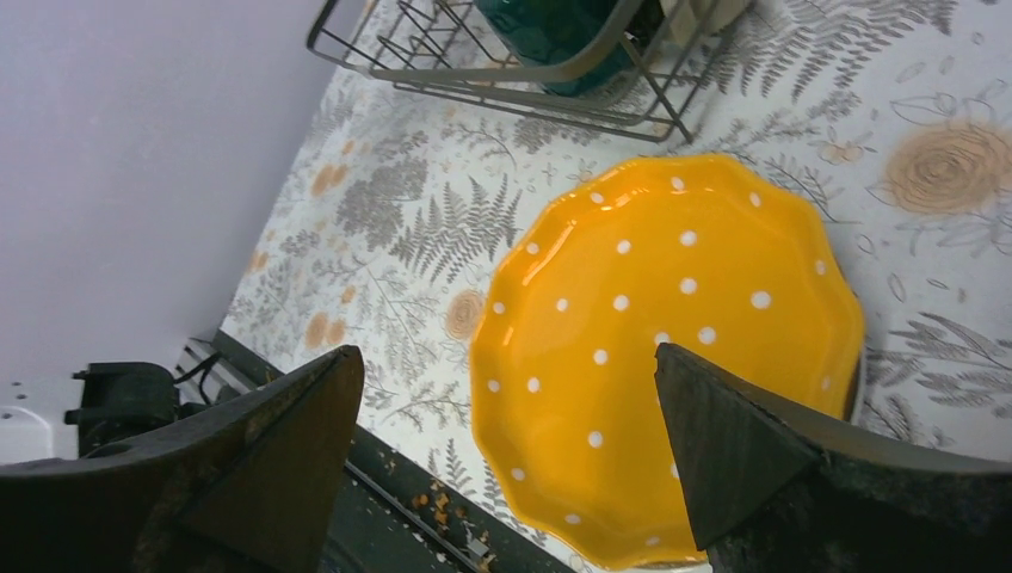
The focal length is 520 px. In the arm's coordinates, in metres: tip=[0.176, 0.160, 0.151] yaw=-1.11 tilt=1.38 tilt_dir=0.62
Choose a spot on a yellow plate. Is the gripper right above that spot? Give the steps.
Yellow plate: pixel (676, 253)
Going straight down, the gripper lands at: (704, 430)
Gap right in the image: about 0.013 m (as if seen from straight overhead; perspective puts the point's pixel left of the landing spot)
Gap up in the image: about 0.080 m
Image right, in the arm's axes = (cos(yaw), sin(yaw)) = (cos(-1.11), sin(-1.11)) = (0.445, -0.896)
Image up, in the arm's axes = (-sin(yaw), cos(yaw)) = (0.896, 0.445)
Move = gap right * image right + gap up * image up = 0.013 * (0.445, -0.896) + 0.080 * (0.896, 0.445) = (0.077, 0.024) m
Goal = tip + move = (0.176, 0.160) + (0.077, 0.024) = (0.253, 0.184) m
Distance to move = sqrt(0.077^2 + 0.024^2) = 0.081 m
Lined up (within 0.02 m)? 0.081 >= 0.02, so no
